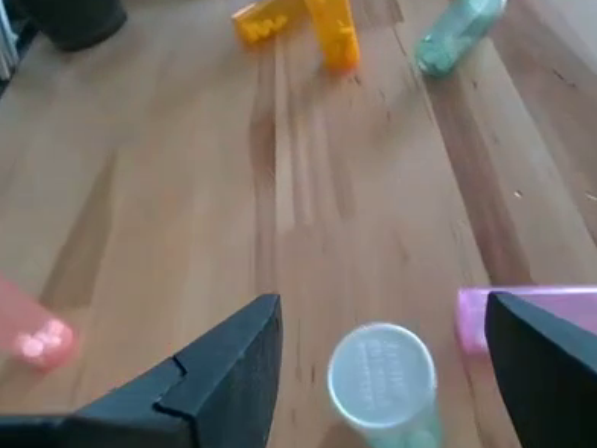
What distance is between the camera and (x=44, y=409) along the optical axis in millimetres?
215

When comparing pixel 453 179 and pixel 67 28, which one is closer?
pixel 453 179

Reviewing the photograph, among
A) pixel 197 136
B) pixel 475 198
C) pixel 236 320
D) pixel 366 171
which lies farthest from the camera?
pixel 197 136

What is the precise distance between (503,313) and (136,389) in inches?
2.64

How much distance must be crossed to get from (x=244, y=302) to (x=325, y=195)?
6.5cm

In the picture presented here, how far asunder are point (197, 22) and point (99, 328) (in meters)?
0.26

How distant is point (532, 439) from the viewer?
83 mm

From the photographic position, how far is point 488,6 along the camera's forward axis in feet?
0.90

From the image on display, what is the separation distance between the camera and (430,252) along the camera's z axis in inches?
8.07

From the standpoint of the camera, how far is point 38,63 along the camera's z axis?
0.43 meters

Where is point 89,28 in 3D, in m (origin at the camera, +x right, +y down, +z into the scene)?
(-0.166, -0.156, 0.410)

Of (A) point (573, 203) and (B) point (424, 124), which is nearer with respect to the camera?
(A) point (573, 203)

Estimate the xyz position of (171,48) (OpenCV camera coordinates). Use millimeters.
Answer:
(-94, -132, 382)

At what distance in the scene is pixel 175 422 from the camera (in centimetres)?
5.6

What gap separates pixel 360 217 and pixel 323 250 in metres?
0.02

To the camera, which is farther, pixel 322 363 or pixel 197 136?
pixel 197 136

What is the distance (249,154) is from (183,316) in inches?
3.90

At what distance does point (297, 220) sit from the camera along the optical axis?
0.781ft

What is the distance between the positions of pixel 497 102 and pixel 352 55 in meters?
0.10

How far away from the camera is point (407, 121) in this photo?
10.14 inches

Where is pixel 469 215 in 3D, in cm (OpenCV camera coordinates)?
(7.5, -0.4, 21.0)

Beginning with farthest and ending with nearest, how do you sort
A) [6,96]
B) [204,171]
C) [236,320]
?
[6,96] > [204,171] > [236,320]

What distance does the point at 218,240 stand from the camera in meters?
0.25
